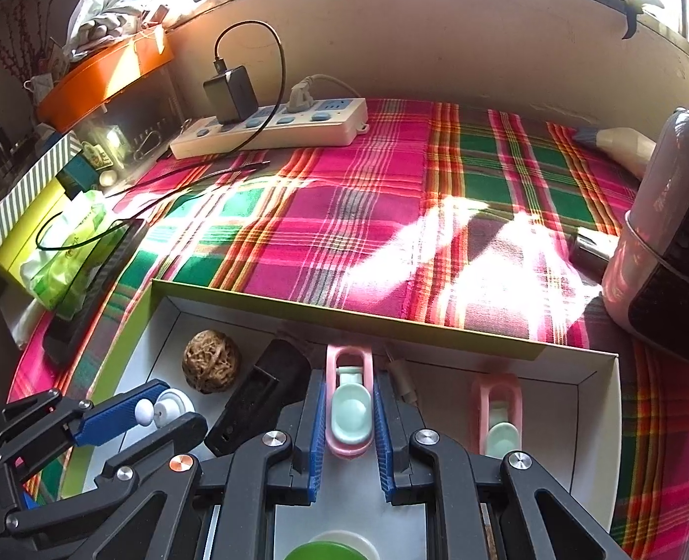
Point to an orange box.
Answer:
(105,79)

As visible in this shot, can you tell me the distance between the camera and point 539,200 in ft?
0.646

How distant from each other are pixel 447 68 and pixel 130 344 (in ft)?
1.426

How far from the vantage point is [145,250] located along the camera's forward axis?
0.767 ft

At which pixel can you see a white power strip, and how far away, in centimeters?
(274, 129), 28.0 centimeters

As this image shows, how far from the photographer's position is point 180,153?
34.2 cm

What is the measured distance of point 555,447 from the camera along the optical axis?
0.319 ft

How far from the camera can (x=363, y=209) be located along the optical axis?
20.8 cm

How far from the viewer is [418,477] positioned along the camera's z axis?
6.5 cm

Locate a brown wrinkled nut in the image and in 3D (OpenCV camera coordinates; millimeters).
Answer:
(212, 361), at (-61, 36, 128)

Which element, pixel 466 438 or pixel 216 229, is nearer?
pixel 466 438

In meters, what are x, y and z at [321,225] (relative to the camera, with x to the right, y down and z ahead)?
(-0.016, -0.038, 0.206)

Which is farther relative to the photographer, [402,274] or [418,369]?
[402,274]

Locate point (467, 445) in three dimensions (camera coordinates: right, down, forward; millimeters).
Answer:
(53, 70, 109)

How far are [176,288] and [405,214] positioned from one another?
0.151 meters

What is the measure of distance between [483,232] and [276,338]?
14.2 centimetres

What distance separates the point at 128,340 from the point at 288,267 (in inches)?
4.24

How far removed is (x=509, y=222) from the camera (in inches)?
7.25

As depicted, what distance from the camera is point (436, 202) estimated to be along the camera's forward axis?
8.06 inches

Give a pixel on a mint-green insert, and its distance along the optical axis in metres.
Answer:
(348, 417), 0.103 metres

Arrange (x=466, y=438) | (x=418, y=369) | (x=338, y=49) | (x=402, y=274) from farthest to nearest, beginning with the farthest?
(x=338, y=49)
(x=402, y=274)
(x=418, y=369)
(x=466, y=438)
